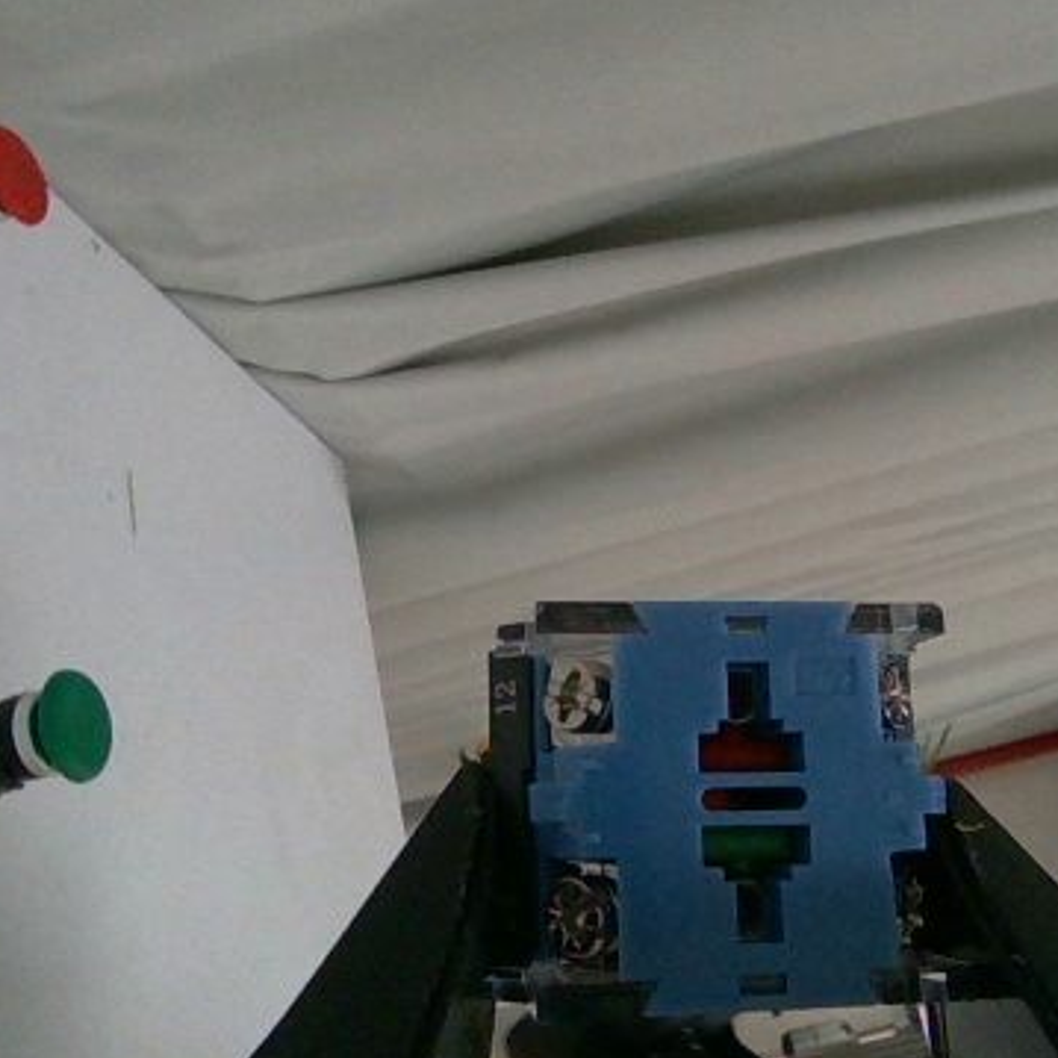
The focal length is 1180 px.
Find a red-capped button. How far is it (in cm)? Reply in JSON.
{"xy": [13, 181], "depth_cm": 43.9}
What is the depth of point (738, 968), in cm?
8.5
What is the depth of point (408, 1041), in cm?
6.8
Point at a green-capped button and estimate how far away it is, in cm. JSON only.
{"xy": [72, 729], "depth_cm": 38.6}
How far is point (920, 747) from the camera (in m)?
0.090
